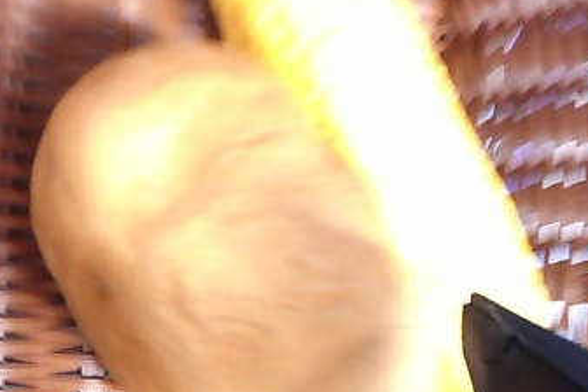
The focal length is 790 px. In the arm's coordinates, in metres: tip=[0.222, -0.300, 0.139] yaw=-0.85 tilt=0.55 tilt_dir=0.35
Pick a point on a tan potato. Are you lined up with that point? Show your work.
Tan potato: pixel (214, 249)
Spot straight below the gripper: (199, 317)
Error right in the image ≈ 0.003 m
Error up in the image ≈ 0.013 m
Image right, in the arm's axes = (cos(yaw), sin(yaw)) = (cos(-0.85), sin(-0.85)) = (0.660, -0.751)
Image up, in the arm's axes = (-sin(yaw), cos(yaw)) = (0.751, 0.660)
Move = error right × image right + error up × image up = 0.003 × (0.660, -0.751) + 0.013 × (0.751, 0.660) = (0.012, 0.006) m
Goal = tip + move = (0.222, -0.300) + (0.012, 0.006) = (0.234, -0.294) m
Length of the move = √(0.012² + 0.006²) = 0.013 m
Lined up (within 0.02 m)? 0.013 < 0.02, so yes
